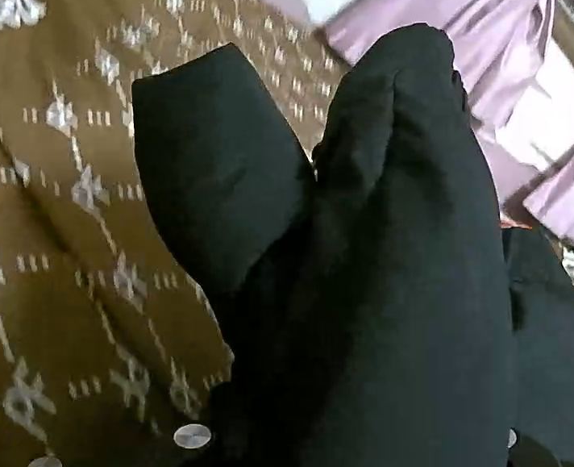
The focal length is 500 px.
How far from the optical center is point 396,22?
1025 mm

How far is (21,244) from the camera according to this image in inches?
10.91

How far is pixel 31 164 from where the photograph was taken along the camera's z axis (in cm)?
31.7

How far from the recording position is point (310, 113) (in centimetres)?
83.7

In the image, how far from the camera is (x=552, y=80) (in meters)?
1.14

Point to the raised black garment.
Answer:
(388, 318)

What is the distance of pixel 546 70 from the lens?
3.685 ft

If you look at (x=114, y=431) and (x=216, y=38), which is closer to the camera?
(x=114, y=431)

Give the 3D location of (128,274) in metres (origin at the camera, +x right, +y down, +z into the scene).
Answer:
(-0.106, 0.028, 0.318)

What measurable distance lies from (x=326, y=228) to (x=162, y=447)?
6.1cm

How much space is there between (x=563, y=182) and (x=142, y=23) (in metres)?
1.22

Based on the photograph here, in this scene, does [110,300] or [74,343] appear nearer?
[74,343]

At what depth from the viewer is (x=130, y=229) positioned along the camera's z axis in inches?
13.61

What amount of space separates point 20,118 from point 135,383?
0.22 m

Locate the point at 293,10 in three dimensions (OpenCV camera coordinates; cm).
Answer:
(0.5, -52.4, 108.6)

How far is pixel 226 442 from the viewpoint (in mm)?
84

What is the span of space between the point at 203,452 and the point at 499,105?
1237 mm

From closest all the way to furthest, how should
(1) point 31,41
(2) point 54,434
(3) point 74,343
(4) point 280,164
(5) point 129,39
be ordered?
1. (4) point 280,164
2. (2) point 54,434
3. (3) point 74,343
4. (1) point 31,41
5. (5) point 129,39
